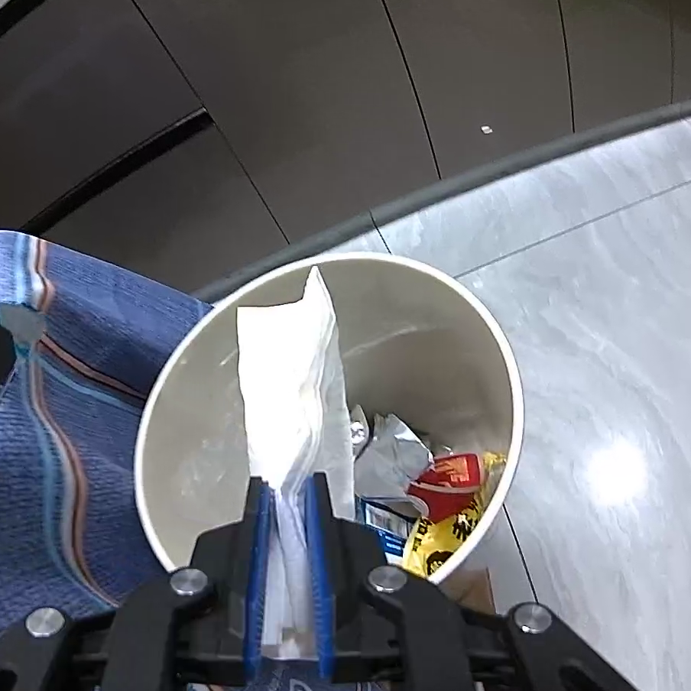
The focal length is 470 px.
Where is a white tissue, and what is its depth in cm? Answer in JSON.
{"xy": [289, 368], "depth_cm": 14.0}
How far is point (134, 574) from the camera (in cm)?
21.2
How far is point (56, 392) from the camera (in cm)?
22.7
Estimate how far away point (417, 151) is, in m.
0.796
